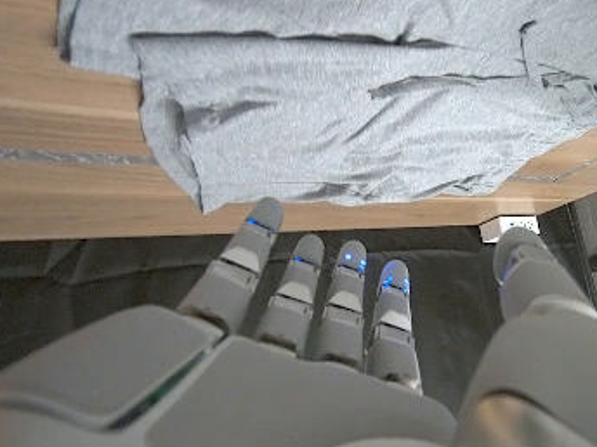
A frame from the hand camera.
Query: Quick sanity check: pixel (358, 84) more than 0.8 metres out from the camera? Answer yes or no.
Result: no
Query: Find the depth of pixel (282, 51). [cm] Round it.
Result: 30
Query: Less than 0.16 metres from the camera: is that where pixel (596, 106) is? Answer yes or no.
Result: no
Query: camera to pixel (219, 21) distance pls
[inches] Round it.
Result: 11
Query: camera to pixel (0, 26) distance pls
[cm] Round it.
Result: 28
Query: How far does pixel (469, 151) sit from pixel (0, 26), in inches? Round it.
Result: 17
